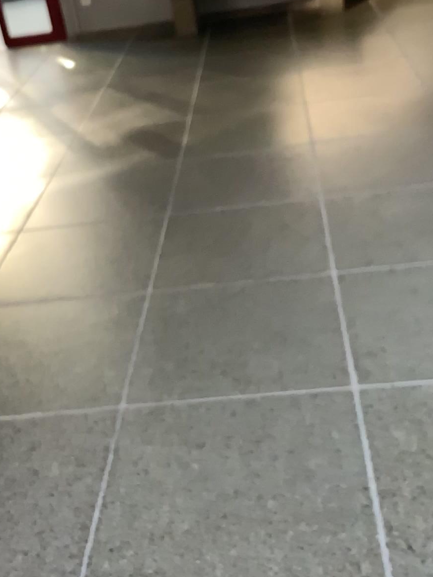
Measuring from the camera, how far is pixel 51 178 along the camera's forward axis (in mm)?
4157

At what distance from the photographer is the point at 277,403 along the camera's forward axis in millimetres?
2304

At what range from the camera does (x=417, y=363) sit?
2.37 m

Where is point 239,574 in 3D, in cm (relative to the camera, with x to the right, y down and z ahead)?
(5, 63, 181)

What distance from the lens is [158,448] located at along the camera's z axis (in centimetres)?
221

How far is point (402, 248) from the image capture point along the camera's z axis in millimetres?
2976

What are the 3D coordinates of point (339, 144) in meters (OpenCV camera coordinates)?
(0.62, -0.72, 3.96)

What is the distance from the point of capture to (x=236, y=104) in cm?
475

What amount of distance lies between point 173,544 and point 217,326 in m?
0.93

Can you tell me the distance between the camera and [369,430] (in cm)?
215

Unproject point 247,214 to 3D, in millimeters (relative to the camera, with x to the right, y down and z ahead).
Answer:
(133, -316, 3425)

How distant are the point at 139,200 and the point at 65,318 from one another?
3.34 feet

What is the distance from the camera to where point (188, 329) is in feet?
8.87

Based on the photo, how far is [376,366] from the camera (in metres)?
2.38
